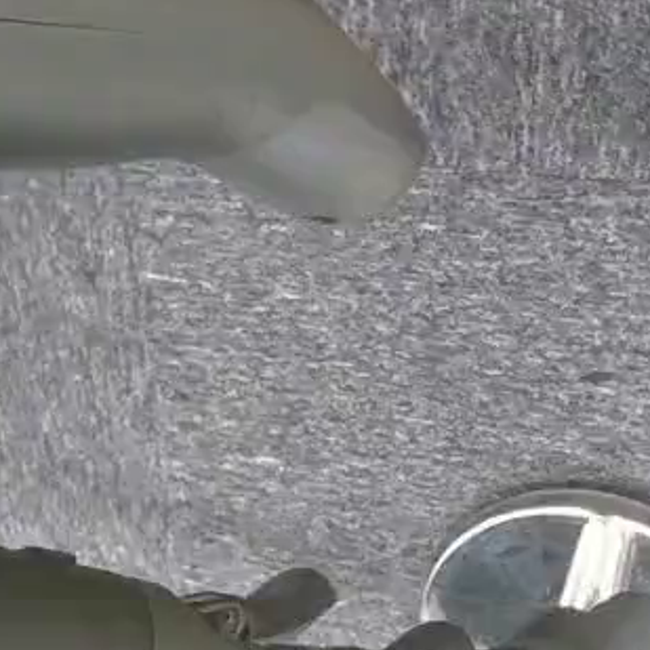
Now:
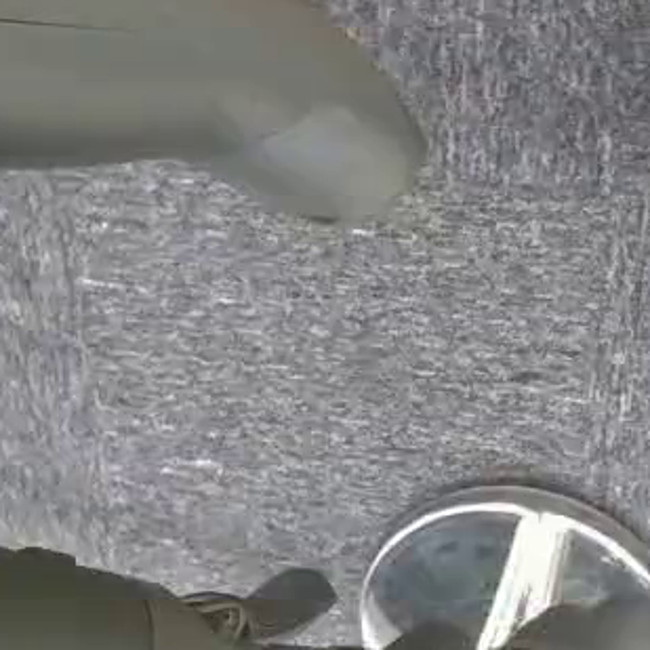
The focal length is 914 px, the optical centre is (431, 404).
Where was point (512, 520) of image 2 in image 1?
[578, 524]
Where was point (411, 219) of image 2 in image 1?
[481, 214]
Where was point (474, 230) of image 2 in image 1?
[548, 225]
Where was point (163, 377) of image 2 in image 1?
[225, 373]
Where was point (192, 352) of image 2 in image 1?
[255, 348]
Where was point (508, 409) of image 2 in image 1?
[578, 410]
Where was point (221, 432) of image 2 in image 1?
[284, 429]
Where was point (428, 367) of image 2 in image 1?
[496, 366]
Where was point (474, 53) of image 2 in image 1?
[552, 42]
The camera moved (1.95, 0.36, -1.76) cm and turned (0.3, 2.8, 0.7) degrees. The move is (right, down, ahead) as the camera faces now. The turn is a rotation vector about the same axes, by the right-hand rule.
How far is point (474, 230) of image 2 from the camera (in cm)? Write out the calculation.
In image 1: (548, 225)
Lens distortion: small
Corrected for the turn = (548, 225) rotated by (-0.3, -2.8, -0.7) degrees = (501, 230)
Parallax in x = 501 - 474 = 27 px
Pixels from centre = 501 - 431 = 70 px
Depth = (focal length × move right - pixels from centre × move ahead) / parallax = (914 × 1.95 - 70 × (-1.76)) / 27 = (1782.3 - (-123.2)) / 27 = 1905.5 / 27 = 70.6 cm
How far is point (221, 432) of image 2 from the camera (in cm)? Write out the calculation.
In image 1: (284, 429)
Lens distortion: small
Corrected for the turn = (284, 429) rotated by (-0.3, -2.8, -0.7) degrees = (238, 436)
Parallax in x = 238 - 221 = 17 px
Pixels from centre = 238 - 431 = -193 px
Depth = (focal length × move right - pixels from centre × move ahead) / parallax = (914 × 1.95 - (-193) × (-1.76)) / 17 = (1782.3 - 339.68) / 17 = 1442.62 / 17 = 84.9 cm
